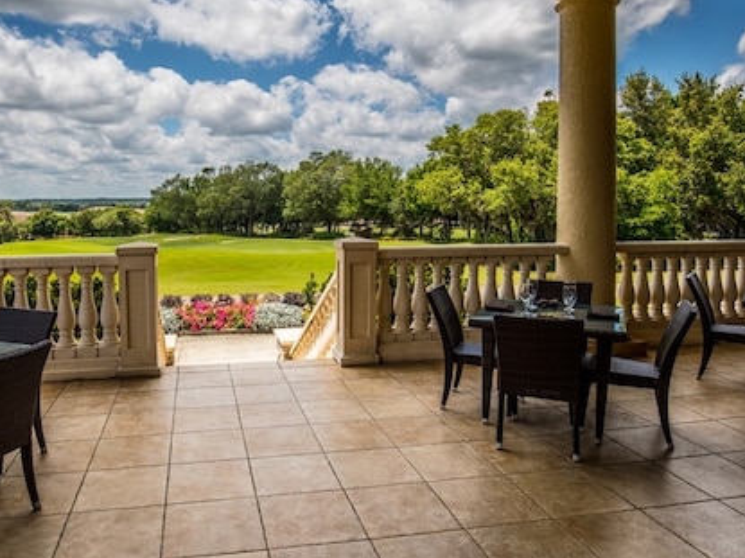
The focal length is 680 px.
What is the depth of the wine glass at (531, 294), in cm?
459.4
